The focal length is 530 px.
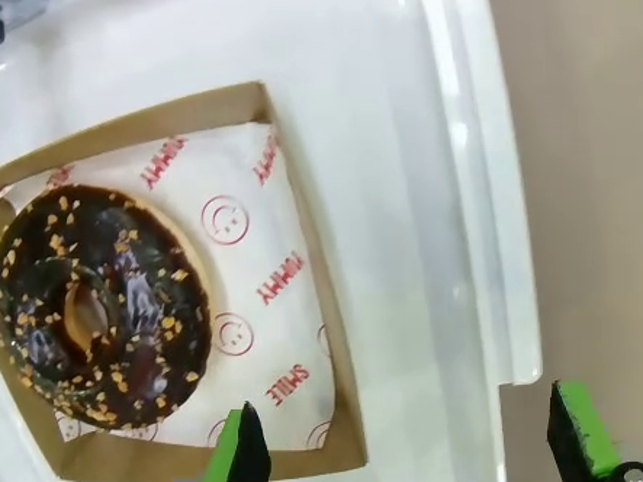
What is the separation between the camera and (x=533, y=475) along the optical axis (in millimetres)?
208

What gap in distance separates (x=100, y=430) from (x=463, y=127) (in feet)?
0.635

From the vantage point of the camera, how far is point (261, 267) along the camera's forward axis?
0.602 ft

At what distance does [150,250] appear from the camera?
176mm

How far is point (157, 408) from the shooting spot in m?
0.184

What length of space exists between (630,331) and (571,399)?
0.106 metres

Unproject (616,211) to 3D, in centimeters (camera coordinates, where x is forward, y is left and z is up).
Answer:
(18.5, -11.5, 1.2)

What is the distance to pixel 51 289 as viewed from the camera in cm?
18.0

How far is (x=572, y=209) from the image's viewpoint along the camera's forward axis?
185 mm

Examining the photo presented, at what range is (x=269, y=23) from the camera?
166 mm

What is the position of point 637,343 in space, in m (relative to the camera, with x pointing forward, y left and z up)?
(0.196, -0.136, -0.043)

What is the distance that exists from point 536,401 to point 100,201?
0.187 metres

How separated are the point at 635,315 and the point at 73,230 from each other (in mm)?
224

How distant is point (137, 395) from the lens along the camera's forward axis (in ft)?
0.594

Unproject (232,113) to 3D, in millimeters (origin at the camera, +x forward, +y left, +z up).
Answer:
(171, 30, 42)

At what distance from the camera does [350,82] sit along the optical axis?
16.8 cm

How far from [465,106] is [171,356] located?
0.423ft

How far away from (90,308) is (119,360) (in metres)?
0.026
